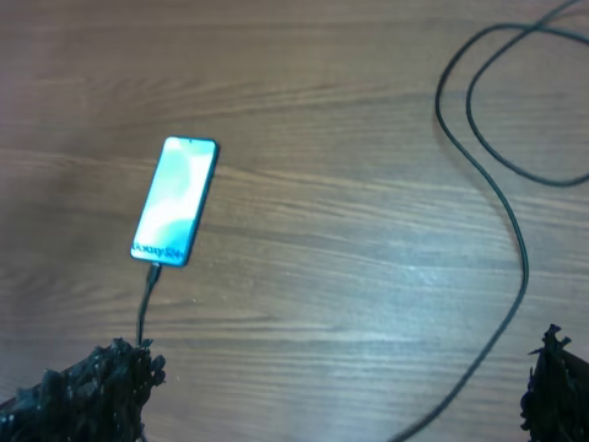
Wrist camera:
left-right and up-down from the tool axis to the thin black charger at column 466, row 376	11 centimeters right, 22 centimeters down
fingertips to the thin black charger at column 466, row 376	32 centimeters
